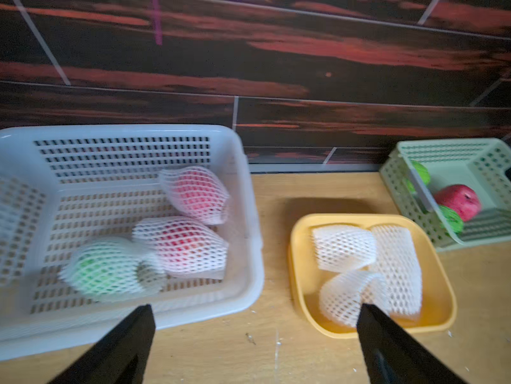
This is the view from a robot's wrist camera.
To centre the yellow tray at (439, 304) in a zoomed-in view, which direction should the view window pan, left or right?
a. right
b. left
a.

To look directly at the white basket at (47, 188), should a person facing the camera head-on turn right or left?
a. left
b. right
b.

